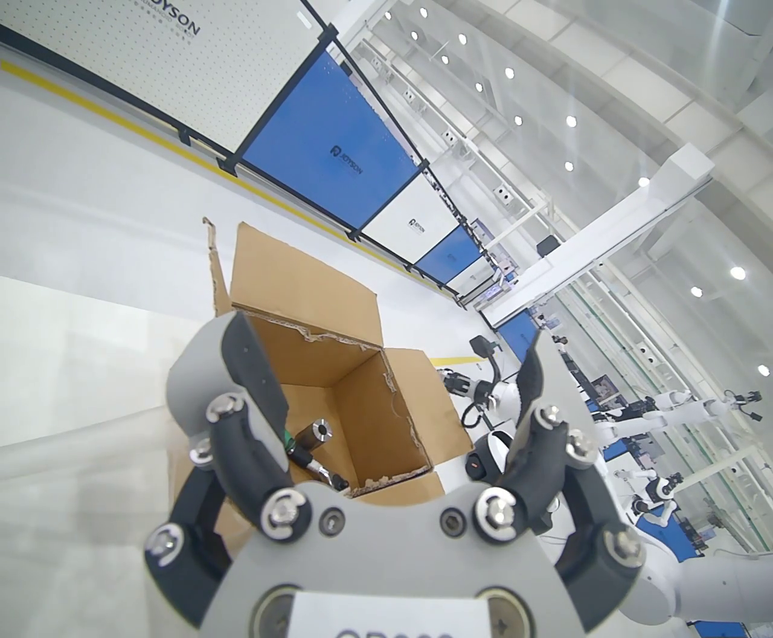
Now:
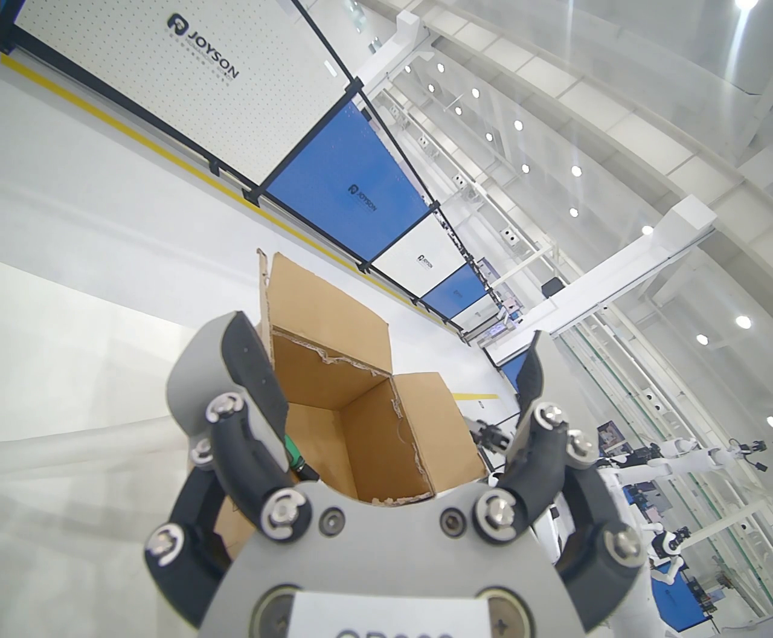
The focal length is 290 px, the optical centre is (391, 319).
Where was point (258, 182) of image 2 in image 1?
[233, 149]
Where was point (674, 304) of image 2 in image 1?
[669, 257]
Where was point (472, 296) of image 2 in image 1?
[467, 259]
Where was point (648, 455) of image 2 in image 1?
[643, 408]
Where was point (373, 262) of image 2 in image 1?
[363, 229]
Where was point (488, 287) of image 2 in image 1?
[482, 249]
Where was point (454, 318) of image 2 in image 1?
[449, 282]
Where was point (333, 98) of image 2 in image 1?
[305, 50]
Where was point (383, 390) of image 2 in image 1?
[374, 364]
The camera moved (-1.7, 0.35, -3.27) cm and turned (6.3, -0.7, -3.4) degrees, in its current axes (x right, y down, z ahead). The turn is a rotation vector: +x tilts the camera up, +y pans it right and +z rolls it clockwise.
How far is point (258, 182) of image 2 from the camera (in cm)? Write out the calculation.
Same point in image 1: (233, 149)
Lens distortion: small
Corrected for the turn = (233, 149) rotated by (-6.3, 0.7, 3.4) degrees = (255, 182)
Shift in x = 255 − 258 = -3 px, too small to triangulate
Depth ≈ 212.5 cm
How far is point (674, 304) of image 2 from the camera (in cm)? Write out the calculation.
Same point in image 1: (669, 257)
Lens distortion: too large to triangulate
Depth ≈ 571.7 cm
